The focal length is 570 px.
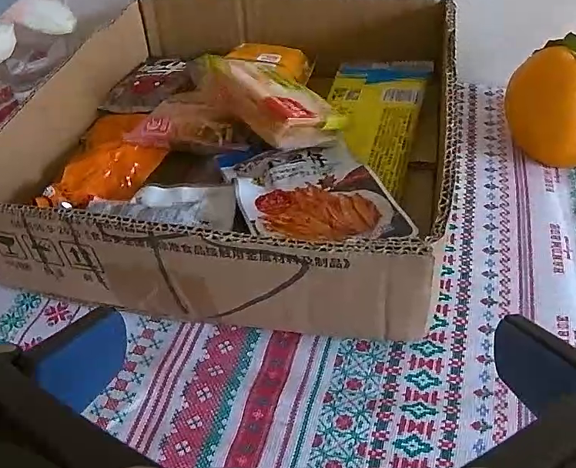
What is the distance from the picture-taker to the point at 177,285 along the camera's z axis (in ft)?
0.85

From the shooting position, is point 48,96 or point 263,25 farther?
point 263,25

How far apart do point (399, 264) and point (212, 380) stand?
106 millimetres

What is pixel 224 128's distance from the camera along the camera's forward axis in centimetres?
33.4

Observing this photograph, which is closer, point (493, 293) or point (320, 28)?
point (493, 293)

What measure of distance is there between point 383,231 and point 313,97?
0.335ft

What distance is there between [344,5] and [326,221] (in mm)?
203

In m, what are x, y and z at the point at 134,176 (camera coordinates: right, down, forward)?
(-0.092, -0.033, 0.335)

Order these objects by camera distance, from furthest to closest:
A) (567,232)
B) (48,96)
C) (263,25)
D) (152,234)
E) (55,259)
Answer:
(263,25) → (48,96) → (567,232) → (55,259) → (152,234)

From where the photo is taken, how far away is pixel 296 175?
307 mm

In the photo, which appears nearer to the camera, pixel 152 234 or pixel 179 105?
pixel 152 234

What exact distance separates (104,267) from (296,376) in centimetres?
10.4

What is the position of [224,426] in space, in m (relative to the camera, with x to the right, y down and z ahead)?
(-0.029, 0.086, 0.245)

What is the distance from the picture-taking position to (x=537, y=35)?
1.299 feet

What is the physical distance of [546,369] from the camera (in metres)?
0.11

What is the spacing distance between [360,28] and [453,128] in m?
0.17

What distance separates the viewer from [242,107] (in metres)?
0.32

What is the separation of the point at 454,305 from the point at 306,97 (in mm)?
144

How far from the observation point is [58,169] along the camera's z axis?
1.196 ft

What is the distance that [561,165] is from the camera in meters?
0.35

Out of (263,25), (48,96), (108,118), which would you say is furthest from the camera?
(263,25)

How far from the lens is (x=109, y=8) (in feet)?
1.54

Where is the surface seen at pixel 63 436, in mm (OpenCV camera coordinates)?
(-30, 27, 68)
